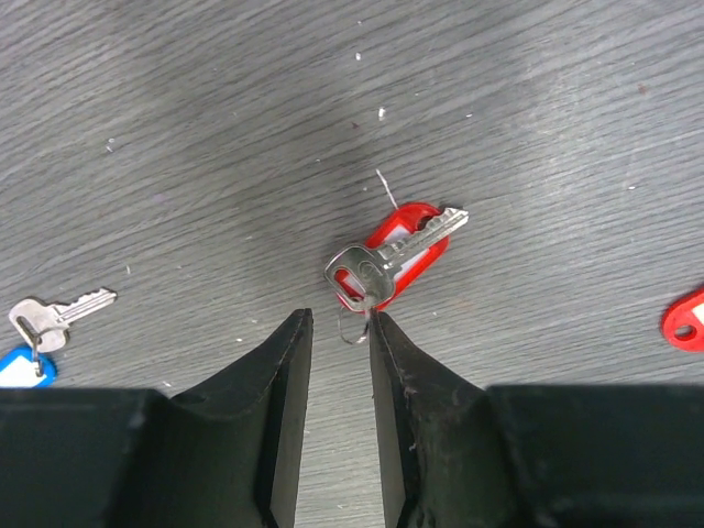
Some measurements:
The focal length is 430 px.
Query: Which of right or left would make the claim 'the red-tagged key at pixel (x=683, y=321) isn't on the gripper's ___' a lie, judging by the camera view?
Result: right
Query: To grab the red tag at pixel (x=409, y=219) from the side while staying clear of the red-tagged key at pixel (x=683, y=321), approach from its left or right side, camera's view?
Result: left
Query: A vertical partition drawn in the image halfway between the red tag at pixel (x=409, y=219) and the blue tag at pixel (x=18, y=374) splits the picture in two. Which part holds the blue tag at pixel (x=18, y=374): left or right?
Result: left
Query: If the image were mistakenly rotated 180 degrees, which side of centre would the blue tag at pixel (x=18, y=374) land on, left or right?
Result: right
